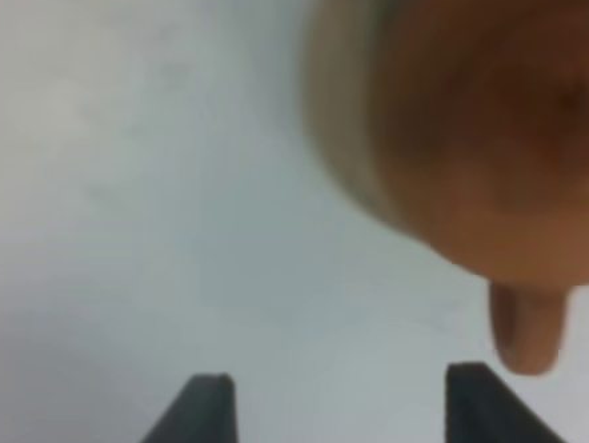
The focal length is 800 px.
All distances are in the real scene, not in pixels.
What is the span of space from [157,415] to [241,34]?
0.131 m

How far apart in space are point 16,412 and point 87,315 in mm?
45

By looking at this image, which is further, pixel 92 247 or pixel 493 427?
pixel 92 247

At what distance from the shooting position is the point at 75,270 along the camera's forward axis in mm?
247

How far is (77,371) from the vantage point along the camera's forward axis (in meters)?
0.263

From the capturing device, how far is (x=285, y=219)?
9.51 inches

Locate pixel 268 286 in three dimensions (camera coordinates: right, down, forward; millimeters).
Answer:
(-8, 20, 251)

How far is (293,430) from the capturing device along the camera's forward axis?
0.273 meters

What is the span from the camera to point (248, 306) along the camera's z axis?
25.4 cm

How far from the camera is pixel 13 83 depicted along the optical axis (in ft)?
0.732

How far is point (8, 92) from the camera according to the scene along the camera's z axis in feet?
0.736

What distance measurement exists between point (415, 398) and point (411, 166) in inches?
4.48

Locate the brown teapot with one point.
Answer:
(556, 122)

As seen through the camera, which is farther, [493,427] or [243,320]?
[243,320]

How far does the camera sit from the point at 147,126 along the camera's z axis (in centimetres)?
22.9

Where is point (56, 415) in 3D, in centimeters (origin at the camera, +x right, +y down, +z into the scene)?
(-7.9, 6.4, 27.0)

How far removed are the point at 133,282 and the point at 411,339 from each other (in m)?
0.090
